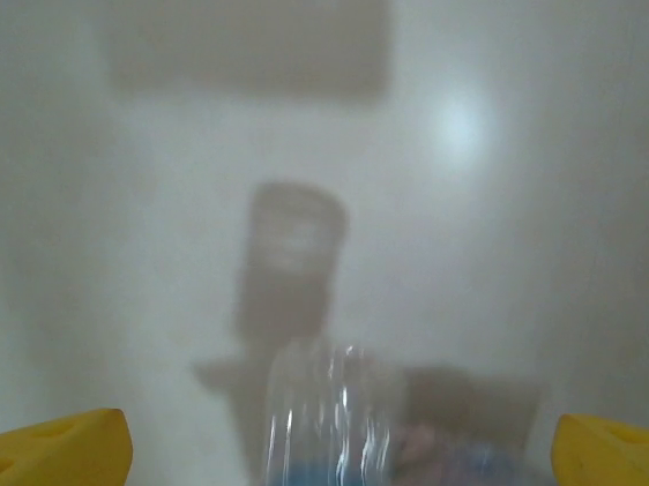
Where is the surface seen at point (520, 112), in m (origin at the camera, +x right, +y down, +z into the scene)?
(0.128, -0.085, 0.295)

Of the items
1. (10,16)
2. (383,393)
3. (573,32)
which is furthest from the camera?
(383,393)

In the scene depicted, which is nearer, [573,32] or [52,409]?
[573,32]

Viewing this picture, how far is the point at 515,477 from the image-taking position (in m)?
0.323

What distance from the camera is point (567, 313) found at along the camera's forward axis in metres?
0.352

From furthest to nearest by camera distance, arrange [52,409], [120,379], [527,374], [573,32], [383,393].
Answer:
1. [52,409]
2. [120,379]
3. [383,393]
4. [527,374]
5. [573,32]

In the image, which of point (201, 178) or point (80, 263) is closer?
point (201, 178)

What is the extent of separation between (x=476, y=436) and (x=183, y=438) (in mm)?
299

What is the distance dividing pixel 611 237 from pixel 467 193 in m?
0.111

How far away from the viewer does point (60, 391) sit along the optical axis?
18.41 inches

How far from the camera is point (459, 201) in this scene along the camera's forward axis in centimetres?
32.5

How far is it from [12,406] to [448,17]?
0.559 metres

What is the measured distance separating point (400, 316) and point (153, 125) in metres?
0.239

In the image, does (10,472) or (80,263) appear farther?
(80,263)

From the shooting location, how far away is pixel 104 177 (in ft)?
1.164

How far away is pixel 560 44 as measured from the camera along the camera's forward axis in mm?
276

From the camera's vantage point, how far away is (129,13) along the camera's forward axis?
30.2 centimetres

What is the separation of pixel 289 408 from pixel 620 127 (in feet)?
1.150

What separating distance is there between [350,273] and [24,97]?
0.271m

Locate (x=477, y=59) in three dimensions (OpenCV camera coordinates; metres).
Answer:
(0.096, -0.115, 0.286)

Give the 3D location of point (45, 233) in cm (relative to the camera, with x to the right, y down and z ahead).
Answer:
(-23.3, -0.7, 38.5)

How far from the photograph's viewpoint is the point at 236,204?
35.0 centimetres

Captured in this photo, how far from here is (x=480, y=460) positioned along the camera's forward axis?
32.8cm
